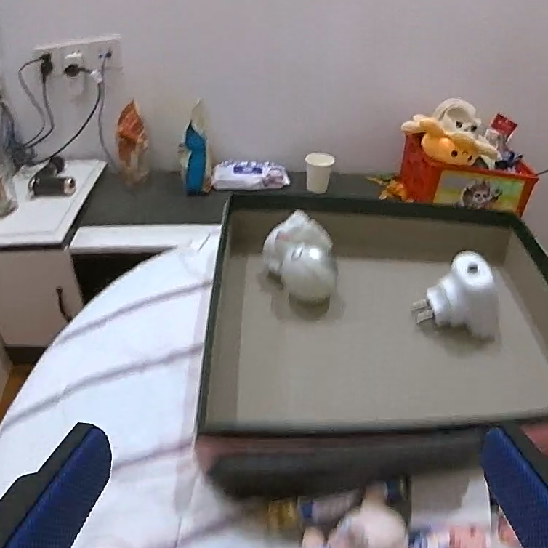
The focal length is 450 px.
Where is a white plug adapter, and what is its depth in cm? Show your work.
Pixel: (464, 299)
Endpoints: (457, 328), (478, 253)
Apparent size = √((478 − 457)² + (328 − 253)²) = 78 px
Real size ≈ 6.0 cm
Depth = focal length × real size / apparent size = 450 × 6.0 / 78 = 34.6 cm
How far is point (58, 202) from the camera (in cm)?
95.4
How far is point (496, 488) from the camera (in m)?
0.097
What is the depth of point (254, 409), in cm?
28.0
